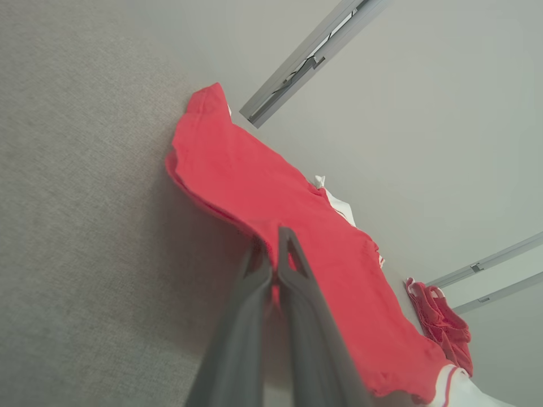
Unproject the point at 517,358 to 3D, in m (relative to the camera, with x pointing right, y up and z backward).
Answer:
(0.799, -0.508, -0.862)

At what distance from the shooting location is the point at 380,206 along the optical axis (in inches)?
35.72

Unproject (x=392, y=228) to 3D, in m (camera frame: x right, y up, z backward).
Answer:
(0.423, -0.088, -0.967)

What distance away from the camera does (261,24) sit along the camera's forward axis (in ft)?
1.951

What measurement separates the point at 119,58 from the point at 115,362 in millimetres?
268

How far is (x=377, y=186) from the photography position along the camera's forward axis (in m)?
0.858

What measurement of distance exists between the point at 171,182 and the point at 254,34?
0.529m

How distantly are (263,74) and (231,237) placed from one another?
1.787 ft

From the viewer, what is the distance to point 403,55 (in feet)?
2.043

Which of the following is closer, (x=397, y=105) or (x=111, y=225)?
(x=111, y=225)

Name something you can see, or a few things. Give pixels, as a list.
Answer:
- red cloth (279, 192)

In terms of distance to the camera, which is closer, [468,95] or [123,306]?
[123,306]

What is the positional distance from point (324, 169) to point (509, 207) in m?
0.634

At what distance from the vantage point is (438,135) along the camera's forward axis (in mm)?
741

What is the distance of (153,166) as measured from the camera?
0.715 feet

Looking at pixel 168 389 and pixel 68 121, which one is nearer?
pixel 168 389

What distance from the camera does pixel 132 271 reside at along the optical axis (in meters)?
0.164

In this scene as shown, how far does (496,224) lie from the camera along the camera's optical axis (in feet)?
3.028
